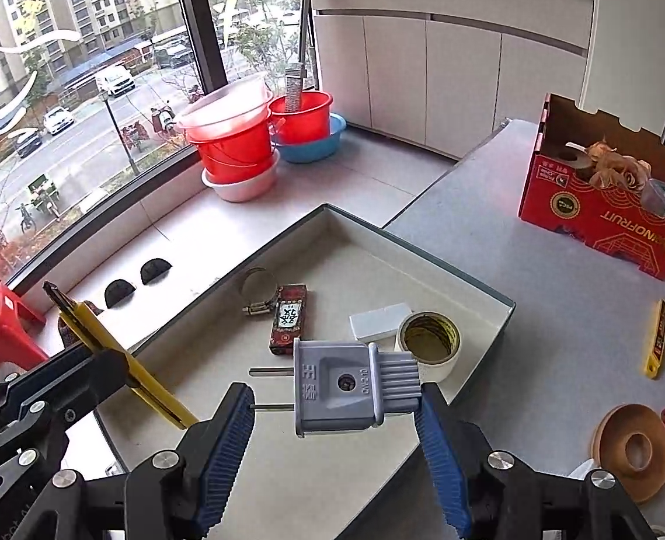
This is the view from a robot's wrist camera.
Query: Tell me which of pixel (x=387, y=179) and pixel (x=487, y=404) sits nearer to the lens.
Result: pixel (x=487, y=404)
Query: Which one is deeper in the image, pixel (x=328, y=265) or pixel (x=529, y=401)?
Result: pixel (x=328, y=265)
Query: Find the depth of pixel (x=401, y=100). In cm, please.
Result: 133.9 cm
